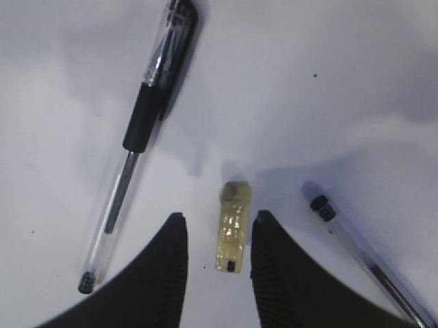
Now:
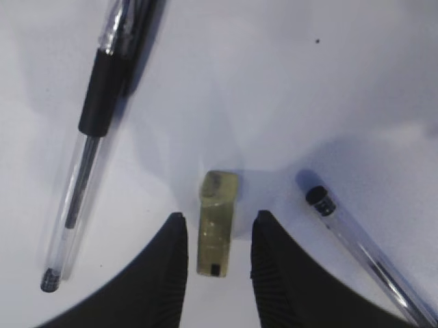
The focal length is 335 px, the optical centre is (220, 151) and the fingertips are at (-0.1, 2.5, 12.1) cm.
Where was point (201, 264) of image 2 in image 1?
[219, 260]
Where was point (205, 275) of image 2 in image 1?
[222, 270]
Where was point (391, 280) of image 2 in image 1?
[389, 282]
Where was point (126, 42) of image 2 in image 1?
[165, 77]
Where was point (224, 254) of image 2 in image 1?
[238, 252]
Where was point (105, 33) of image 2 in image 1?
[148, 70]
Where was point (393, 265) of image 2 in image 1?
[390, 269]
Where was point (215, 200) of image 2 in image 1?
[233, 203]
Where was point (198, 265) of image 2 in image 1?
[217, 261]
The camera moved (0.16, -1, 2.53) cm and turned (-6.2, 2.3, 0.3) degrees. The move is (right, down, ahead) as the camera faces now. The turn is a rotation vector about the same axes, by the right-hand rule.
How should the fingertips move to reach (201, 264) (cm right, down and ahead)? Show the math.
Same point in image 1: (219, 260)
Lens distortion: small
Corrected for the turn = (219, 260) rotated by (6.2, -2.3, -0.3) degrees = (206, 221)
Disparity in y = 221 − 264 = -43 px
Pixels from centre = 221 − 151 = 70 px
Depth = (focal length × move down − pixels from centre × move ahead) / disparity = (335 × (-1) − 70 × 2.53) / (-43) = (-335 − 177.1) / (-43) = -512.1 / (-43) = 11.9 cm
Right of the camera = (x − centre x) × depth / focal length = (201 − 220) × 11.9 / 335 = -0.7 cm
Down from the camera = (y − centre y) × depth / focal length = (264 − 151) × 11.9 / 335 = 4.0 cm
Offset = (right, down, depth) − fingertips = (-0.7, 4.0, 11.9) − (-0.1, 2.5, 12.1) = (-0.6, 1.5, -0.2) cm
Between the fingers? maybe
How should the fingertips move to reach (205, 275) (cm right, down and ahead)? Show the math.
Same point in image 1: (222, 270)
Lens distortion: small
Corrected for the turn = (222, 270) rotated by (6.2, -2.3, -0.3) degrees = (209, 231)
Disparity in y = 231 − 275 = -44 px
Pixels from centre = 231 − 151 = 80 px
Depth = (focal length × move down − pixels from centre × move ahead) / disparity = (335 × (-1) − 80 × 2.53) / (-44) = (-335 − 202.4) / (-44) = -537.4 / (-44) = 12.2 cm
Right of the camera = (x − centre x) × depth / focal length = (205 − 220) × 12.2 / 335 = -0.5 cm
Down from the camera = (y − centre y) × depth / focal length = (275 − 151) × 12.2 / 335 = 4.5 cm
Offset = (right, down, depth) − fingertips = (-0.5, 4.5, 12.2) − (-0.1, 2.5, 12.1) = (-0.4, 2.0, 0.1) cm
Between the fingers? no
